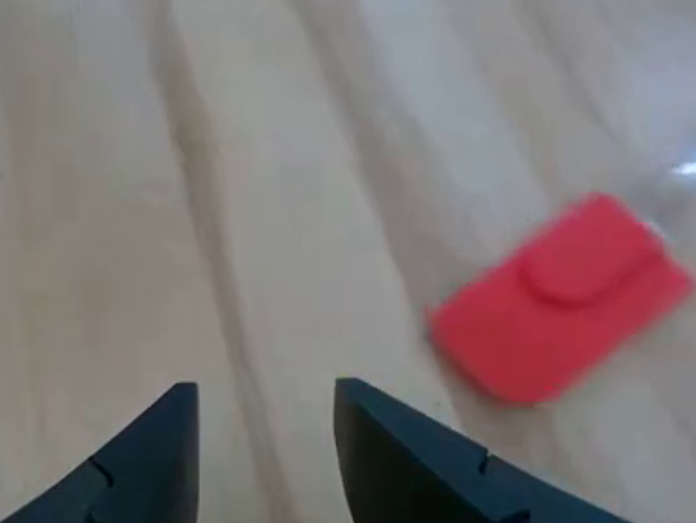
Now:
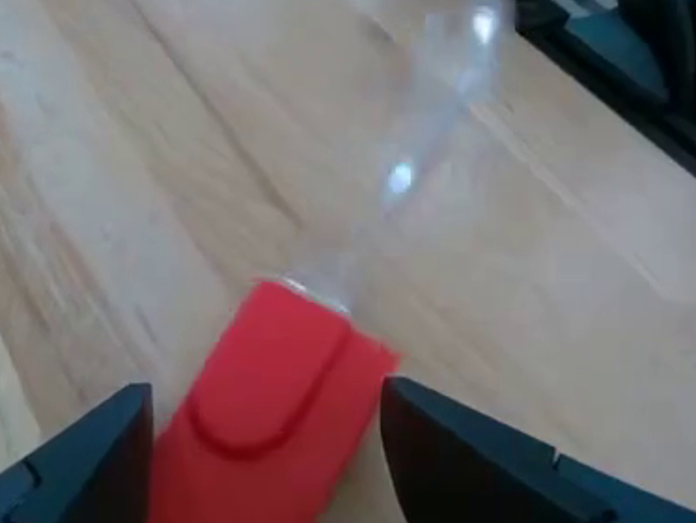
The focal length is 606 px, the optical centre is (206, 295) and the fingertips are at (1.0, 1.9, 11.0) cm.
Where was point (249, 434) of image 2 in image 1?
[566, 292]
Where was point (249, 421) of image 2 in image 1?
[567, 283]
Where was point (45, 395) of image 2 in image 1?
[400, 238]
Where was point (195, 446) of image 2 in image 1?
[518, 289]
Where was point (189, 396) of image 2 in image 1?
[519, 257]
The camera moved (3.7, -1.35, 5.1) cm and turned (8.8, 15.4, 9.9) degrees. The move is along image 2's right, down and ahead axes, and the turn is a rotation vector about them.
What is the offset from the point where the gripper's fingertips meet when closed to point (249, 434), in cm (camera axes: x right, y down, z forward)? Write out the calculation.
Match in image 1: (566, 292)
Lens distortion: small
With the camera's turn undone = (566, 292) rotated by (-8.8, -15.4, -9.9) degrees = (376, 338)
Shift in x = 376 - 249 = 127 px
Pixels from centre = 376 - 206 = 170 px
Depth = (focal length * move right - pixels from centre * move ahead) / shift = (606 * 3.7 - 170 * 5.1) / 127 = (2242.2 - 867) / 127 = 1375.2 / 127 = 10.8 cm
Right of the camera = (x - centre x) * depth / focal length = (249 - 206) * 10.8 / 606 = 0.8 cm
Down from the camera = (y - centre y) * depth / focal length = (434 - 295) * 10.8 / 606 = 2.5 cm
From the fingertips = (right, down, depth) - fingertips = (0.8, 2.5, 10.8) - (1.0, 1.9, 11.0) = (-0.2, 0.6, -0.2) cm
Would closing now pinch that exact spot? yes
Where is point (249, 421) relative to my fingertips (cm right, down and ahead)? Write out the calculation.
Match in image 1: (567, 283)
Lens distortion: small
With the camera's turn undone = (567, 283) rotated by (-8.8, -15.4, -9.9) degrees = (375, 330)
Shift in x = 375 - 249 = 126 px
Pixels from centre = 375 - 206 = 169 px
Depth = (focal length * move right - pixels from centre * move ahead) / shift = (606 * 3.7 - 169 * 5.1) / 126 = (2242.2 - 861.9) / 126 = 1380.3 / 126 = 11.0 cm
Right of the camera = (x - centre x) * depth / focal length = (249 - 206) * 11.0 / 606 = 0.8 cm
Down from the camera = (y - centre y) * depth / focal length = (421 - 295) * 11.0 / 606 = 2.3 cm
From the fingertips = (right, down, depth) - fingertips = (0.8, 2.3, 11.0) - (1.0, 1.9, 11.0) = (-0.2, 0.4, 0.0) cm
Would closing now pinch that exact spot? yes
